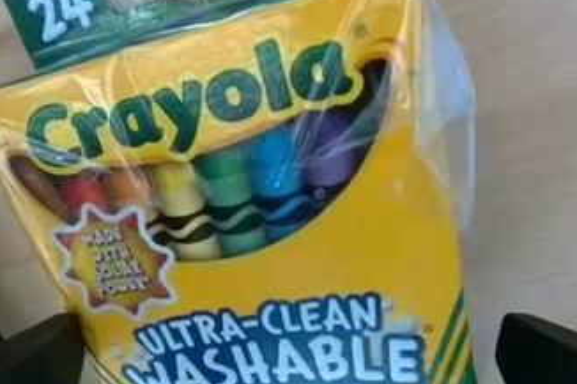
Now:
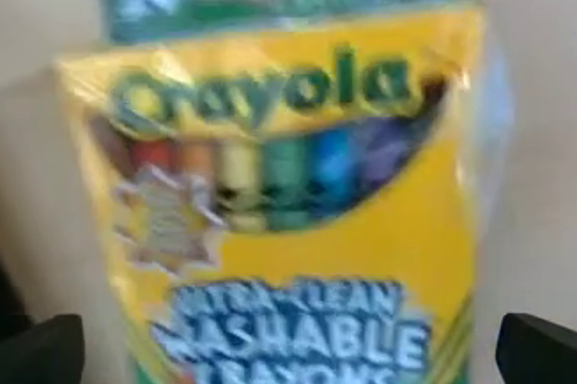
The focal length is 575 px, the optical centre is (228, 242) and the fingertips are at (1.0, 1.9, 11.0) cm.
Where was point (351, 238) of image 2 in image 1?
[315, 252]
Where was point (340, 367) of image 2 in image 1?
out of view
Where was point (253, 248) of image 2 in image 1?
[211, 277]
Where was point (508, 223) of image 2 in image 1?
[496, 215]
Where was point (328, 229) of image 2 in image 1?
[287, 246]
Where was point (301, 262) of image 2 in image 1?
[265, 285]
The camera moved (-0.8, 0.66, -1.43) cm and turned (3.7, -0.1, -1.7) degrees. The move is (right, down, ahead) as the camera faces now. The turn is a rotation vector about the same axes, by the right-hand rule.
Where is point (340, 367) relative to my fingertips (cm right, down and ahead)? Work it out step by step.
Match in image 1: out of view, so can't triangulate
Estimated depth ~ 11.6 cm
Right of the camera = (x - centre x) * depth / focal length = (340 - 228) * 11.6 / 575 = 2.3 cm
Down from the camera = (y - centre y) * depth / focal length = (367 - 242) * 11.6 / 575 = 2.5 cm
Offset = (right, down, depth) - fingertips = (2.3, 2.5, 11.6) - (1.0, 1.9, 11.0) = (1.3, 0.6, 0.6) cm
Would the fingertips close on that exact spot? yes
